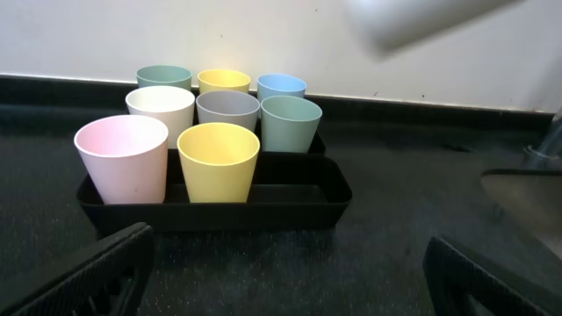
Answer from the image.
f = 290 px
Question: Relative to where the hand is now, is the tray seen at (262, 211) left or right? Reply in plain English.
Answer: Pretty sure it's left.

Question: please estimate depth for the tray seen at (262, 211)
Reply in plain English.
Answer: Maybe 10.7 in.

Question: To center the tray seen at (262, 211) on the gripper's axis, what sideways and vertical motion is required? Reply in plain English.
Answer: The gripper should go 0.8 in to the left and 3.6 in down.

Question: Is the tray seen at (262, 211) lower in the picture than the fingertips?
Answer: No.

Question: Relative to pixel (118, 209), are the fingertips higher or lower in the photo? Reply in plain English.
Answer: The fingertips are lower in the photo.

